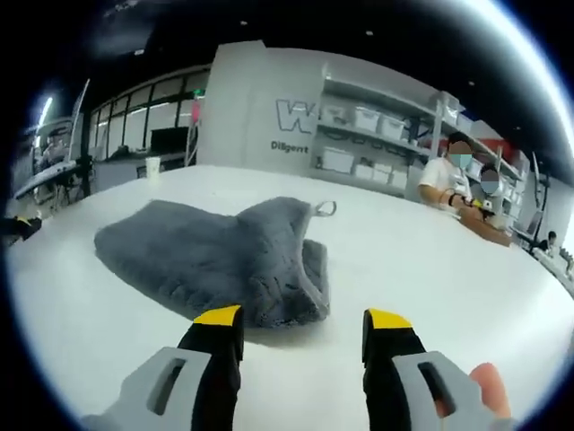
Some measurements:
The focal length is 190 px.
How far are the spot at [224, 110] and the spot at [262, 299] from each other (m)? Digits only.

2.88

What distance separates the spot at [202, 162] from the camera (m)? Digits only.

2.50

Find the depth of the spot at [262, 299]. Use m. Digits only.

0.15

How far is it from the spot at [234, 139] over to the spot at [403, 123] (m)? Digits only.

2.25

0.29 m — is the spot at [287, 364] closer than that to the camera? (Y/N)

Y.

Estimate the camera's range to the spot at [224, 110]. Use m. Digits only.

2.24

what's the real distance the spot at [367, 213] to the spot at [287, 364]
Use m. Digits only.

0.53

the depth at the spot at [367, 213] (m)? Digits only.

0.57

